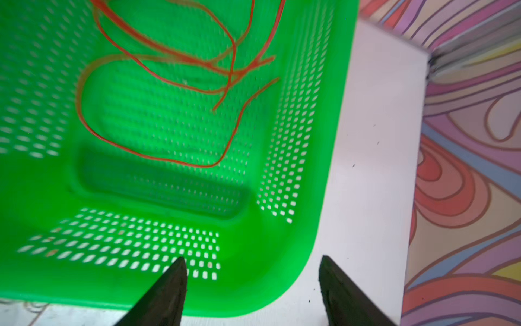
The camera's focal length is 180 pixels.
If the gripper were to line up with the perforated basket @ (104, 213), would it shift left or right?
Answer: Left, no doubt.
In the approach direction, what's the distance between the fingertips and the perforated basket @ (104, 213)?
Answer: Approximately 7.6 cm.
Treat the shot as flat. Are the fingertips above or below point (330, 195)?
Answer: In the shot, the fingertips are below point (330, 195).
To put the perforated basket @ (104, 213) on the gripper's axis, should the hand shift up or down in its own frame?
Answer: Move the gripper down.
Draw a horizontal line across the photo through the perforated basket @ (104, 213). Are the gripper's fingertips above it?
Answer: No.
